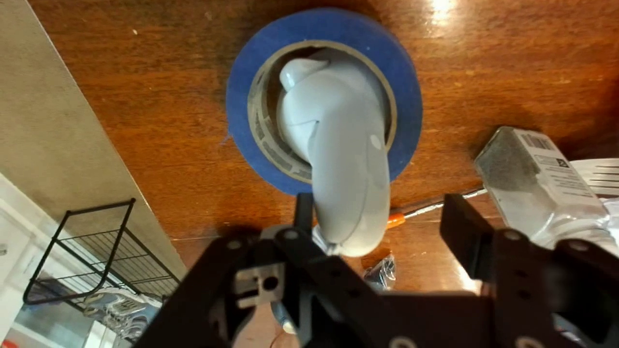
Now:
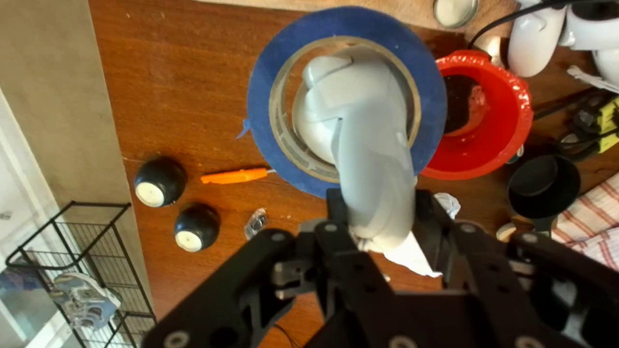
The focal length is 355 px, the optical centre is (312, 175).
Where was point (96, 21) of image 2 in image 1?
[71, 51]
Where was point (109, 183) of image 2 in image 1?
[103, 184]
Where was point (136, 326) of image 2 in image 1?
hidden
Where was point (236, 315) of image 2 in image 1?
on the gripper
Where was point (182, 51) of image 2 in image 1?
hidden
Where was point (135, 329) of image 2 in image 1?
hidden
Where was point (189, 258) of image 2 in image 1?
hidden
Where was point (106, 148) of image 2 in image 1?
[87, 148]
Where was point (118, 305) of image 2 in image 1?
[160, 306]
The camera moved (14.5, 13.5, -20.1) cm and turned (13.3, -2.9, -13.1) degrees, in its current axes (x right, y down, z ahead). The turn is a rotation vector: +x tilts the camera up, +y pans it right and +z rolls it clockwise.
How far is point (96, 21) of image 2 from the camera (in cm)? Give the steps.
In image 1: (71, 51)
Lens distortion: small
With the camera's turn undone = (71, 51) rotated by (-13.3, 2.9, 13.1) degrees = (133, 96)
Disparity in y = 96 - 21 = 75 px
Pixels from centre = 96 - 175 = -79 px
Depth = (focal length * move down - pixels from centre * move ahead) / disparity = (355 * 13.5 - (-79) * (-20.1)) / 75 = (4792.5 - 1587.9) / 75 = 3204.6 / 75 = 42.7 cm
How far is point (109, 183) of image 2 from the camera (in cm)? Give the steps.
In image 1: (103, 184)
Lens distortion: small
With the camera's turn undone = (103, 184) rotated by (-13.3, 2.9, 13.1) degrees = (117, 220)
Disparity in y = 220 - 183 = 37 px
Pixels from centre = 220 - 175 = 45 px
Depth = (focal length * move down - pixels from centre * move ahead) / disparity = (355 * 13.5 - 45 * (-20.1)) / 37 = (4792.5 - (-904.5)) / 37 = 5697 / 37 = 154.0 cm
